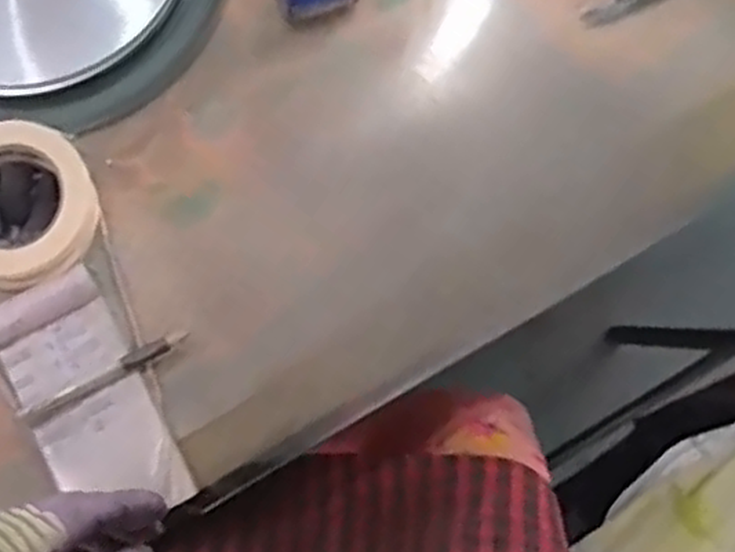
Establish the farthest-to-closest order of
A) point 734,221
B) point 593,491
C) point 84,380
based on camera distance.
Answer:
point 734,221 > point 593,491 > point 84,380

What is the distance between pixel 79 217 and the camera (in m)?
0.60

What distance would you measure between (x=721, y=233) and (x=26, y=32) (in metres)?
1.11

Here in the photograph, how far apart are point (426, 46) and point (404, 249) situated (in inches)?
6.71

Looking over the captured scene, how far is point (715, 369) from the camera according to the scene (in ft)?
3.44

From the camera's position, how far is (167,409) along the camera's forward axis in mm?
606

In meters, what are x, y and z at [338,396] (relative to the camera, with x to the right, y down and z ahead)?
(-0.024, 0.091, 0.639)

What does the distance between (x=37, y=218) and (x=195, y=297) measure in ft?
0.44

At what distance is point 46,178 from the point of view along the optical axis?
604 millimetres

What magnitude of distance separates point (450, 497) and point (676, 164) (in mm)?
311

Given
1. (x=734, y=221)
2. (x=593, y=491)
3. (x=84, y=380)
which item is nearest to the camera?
(x=84, y=380)

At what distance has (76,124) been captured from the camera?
633mm

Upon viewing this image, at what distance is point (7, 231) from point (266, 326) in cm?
21.1

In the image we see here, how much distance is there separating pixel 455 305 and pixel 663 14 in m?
0.29

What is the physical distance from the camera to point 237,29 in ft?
2.19

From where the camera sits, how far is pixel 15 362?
58.9 centimetres

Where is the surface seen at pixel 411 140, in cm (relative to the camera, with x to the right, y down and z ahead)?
(3.3, -11.1, 69.4)

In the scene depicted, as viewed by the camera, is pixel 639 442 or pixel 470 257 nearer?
pixel 470 257

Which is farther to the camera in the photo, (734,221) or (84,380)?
(734,221)

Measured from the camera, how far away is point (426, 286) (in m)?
0.67

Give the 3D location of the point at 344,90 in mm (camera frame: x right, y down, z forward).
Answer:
(-21, -152, 689)

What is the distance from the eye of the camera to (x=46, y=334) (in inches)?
23.24

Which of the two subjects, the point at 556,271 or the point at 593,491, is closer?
the point at 556,271
